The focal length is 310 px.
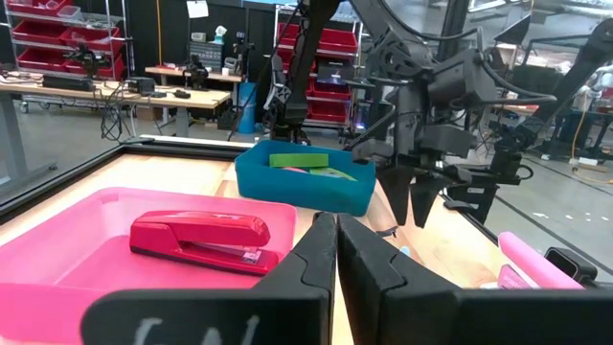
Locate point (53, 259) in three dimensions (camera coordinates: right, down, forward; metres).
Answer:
(-0.265, 0.087, 0.318)

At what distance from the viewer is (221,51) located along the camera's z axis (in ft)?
12.805

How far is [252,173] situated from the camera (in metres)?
0.542

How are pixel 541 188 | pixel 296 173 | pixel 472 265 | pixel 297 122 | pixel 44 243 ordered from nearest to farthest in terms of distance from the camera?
pixel 44 243 < pixel 472 265 < pixel 296 173 < pixel 297 122 < pixel 541 188

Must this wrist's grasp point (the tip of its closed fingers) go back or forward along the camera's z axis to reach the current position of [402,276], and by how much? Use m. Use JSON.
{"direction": "back", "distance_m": 0.047}

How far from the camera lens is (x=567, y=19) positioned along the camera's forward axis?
3.873m

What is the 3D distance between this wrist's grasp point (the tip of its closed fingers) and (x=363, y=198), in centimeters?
42.2

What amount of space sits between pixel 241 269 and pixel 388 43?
367mm

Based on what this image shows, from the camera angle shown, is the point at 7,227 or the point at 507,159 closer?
the point at 7,227

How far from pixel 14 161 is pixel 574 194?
528.4 cm

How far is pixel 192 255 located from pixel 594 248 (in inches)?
118.68

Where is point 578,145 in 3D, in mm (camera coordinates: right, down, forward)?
(3881, -434, 4425)

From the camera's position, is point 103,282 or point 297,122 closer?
point 103,282

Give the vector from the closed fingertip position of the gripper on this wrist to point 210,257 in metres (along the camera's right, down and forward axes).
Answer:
(-0.126, 0.077, 0.254)

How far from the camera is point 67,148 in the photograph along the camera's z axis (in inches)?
120.91

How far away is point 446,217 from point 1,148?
3.163 meters

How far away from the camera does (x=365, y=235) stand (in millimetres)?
85

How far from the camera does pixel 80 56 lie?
7.565ft

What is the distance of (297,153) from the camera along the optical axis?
0.669 metres

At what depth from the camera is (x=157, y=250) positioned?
0.370 m

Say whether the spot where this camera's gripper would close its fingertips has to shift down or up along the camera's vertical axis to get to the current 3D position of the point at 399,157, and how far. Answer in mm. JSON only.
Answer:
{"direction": "up", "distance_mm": 42}

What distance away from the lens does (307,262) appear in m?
0.070

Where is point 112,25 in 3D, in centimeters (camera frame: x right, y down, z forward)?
(-229.8, -175.2, 358.8)

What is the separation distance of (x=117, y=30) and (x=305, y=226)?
4247 millimetres

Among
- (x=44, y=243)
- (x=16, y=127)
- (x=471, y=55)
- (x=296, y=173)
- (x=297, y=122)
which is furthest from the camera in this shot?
(x=16, y=127)

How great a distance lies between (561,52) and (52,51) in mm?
6098

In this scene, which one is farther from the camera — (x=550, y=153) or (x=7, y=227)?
(x=550, y=153)
